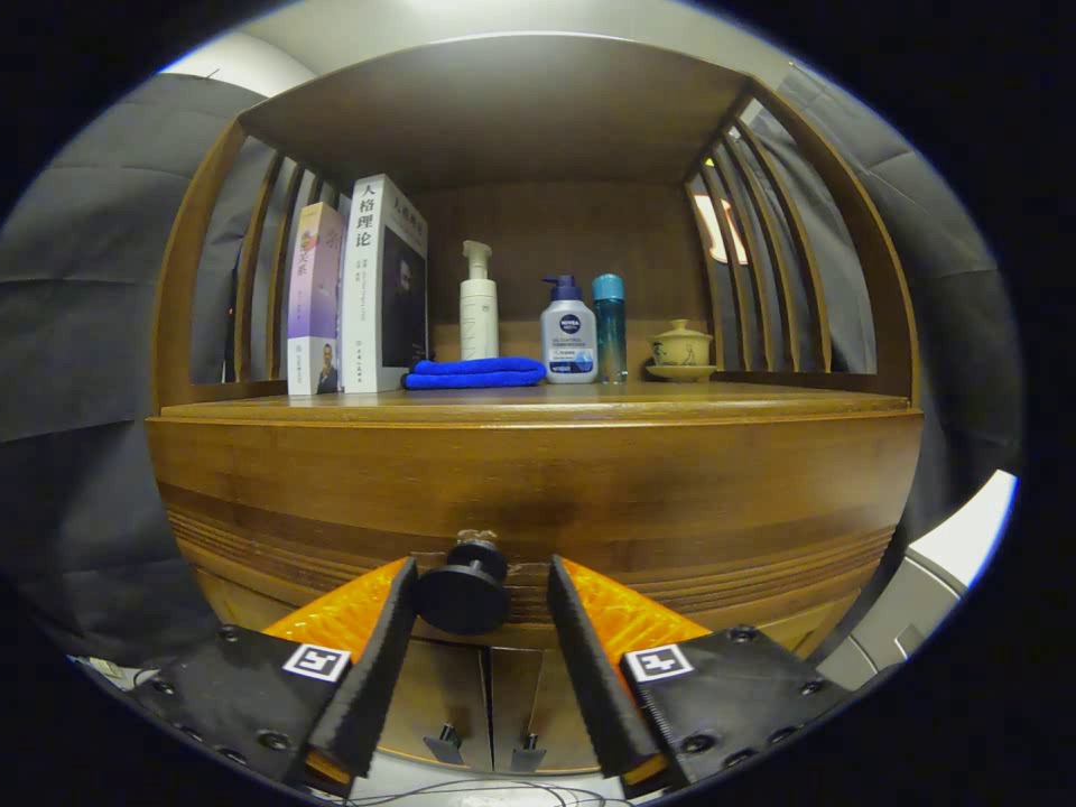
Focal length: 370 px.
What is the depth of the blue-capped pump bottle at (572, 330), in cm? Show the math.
Real size: about 6.0 cm
Endpoints: (541, 330), (596, 330)
Size in pixels = 596 - 541 = 55 px
Distance = focal length * real size / size in pixels = 370 * 6.0 / 55 = 40.4 cm
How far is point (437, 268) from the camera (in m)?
0.501
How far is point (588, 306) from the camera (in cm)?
47.3
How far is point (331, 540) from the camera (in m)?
0.179
